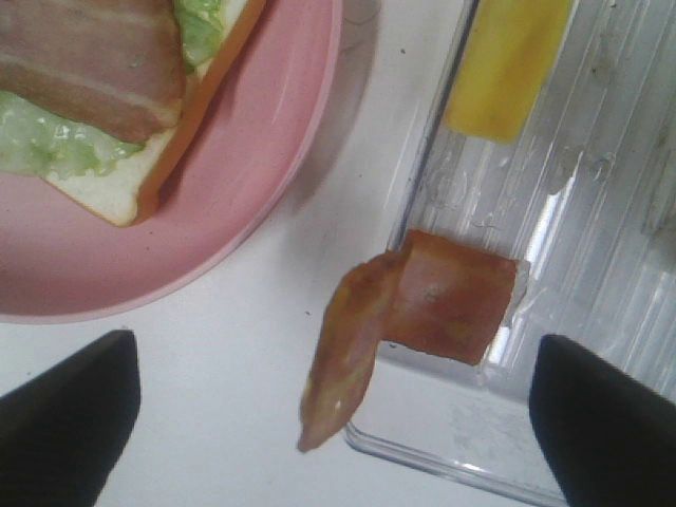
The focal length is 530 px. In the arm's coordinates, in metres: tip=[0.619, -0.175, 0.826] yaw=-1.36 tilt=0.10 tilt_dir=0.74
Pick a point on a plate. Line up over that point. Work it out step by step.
Plate: pixel (71, 268)
Where the gripper would land: (339, 371)
Error right in the picture ≈ -0.099 m
Error up in the picture ≈ -0.003 m
Picture right, in the arm's axes = (cos(yaw), sin(yaw)) = (cos(-1.36), sin(-1.36)) = (0.209, -0.978)
Picture up, in the arm's axes = (-sin(yaw), cos(yaw)) = (0.978, 0.209)
Move = error right × picture right + error up × picture up = -0.099 × (0.209, -0.978) + (-0.003) × (0.978, 0.209) = (-0.024, 0.096) m
Target = tip + move = (0.619, -0.175) + (-0.024, 0.096) = (0.595, -0.079) m
Length of the move = √((-0.024)² + 0.096²) = 0.099 m
Lined up to begin with (within 0.02 m)? 0.099 ≥ 0.02, so no
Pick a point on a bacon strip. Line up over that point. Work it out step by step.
Bacon strip: pixel (99, 62)
Where the gripper would land: (339, 371)
Error right in the picture ≈ -0.076 m
Error up in the picture ≈ 0.067 m
Picture right, in the arm's axes = (cos(yaw), sin(yaw)) = (cos(-1.36), sin(-1.36)) = (0.209, -0.978)
Picture up, in the arm's axes = (-sin(yaw), cos(yaw)) = (0.978, 0.209)
Move = error right × picture right + error up × picture up = -0.076 × (0.209, -0.978) + 0.067 × (0.978, 0.209) = (0.050, 0.088) m
Target = tip + move = (0.619, -0.175) + (0.050, 0.088) = (0.669, -0.087) m
Length of the move = √(0.050² + 0.088²) = 0.101 m
Lined up to begin with (within 0.02 m)? 0.101 ≥ 0.02, so no
